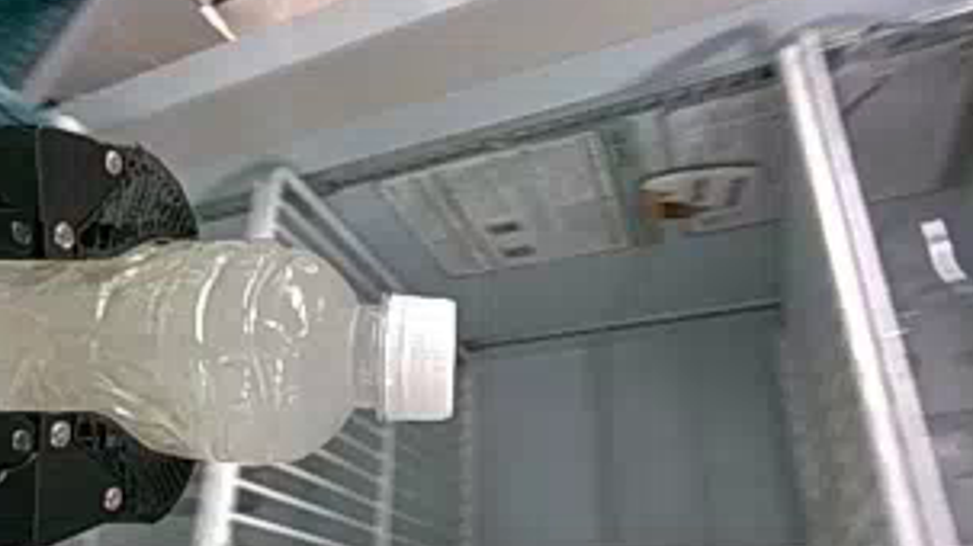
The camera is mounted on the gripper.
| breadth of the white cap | 1.6 cm. |
